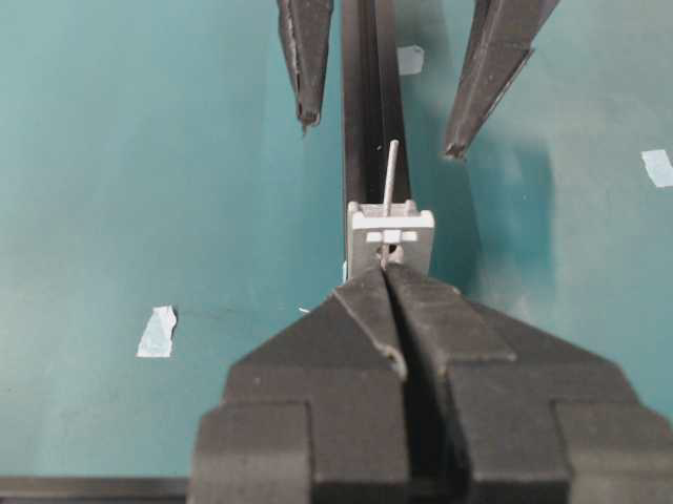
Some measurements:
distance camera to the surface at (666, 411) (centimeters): 20
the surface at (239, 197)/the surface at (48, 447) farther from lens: surface at (239, 197)
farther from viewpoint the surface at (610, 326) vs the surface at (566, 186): surface at (566, 186)
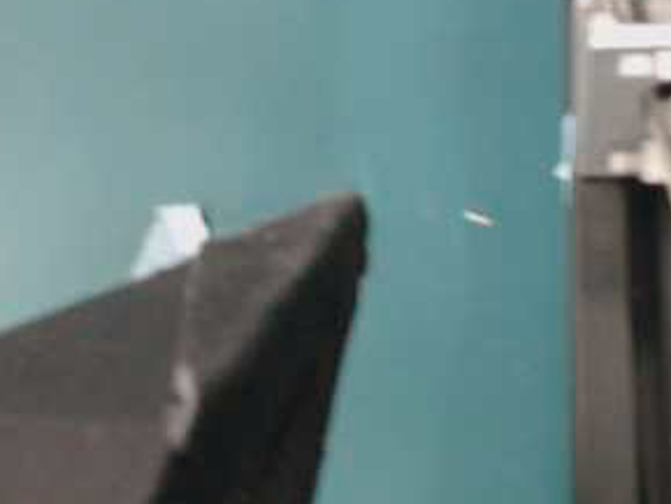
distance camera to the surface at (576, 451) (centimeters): 17
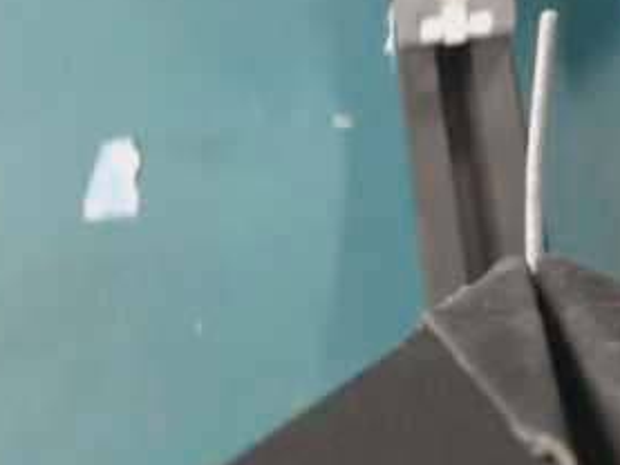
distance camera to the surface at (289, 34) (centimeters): 31
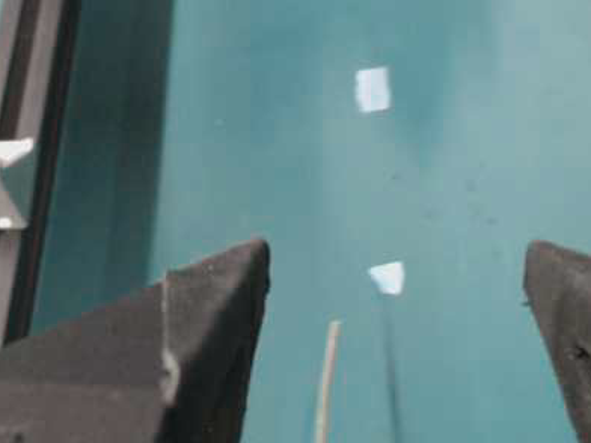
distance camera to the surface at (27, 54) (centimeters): 31
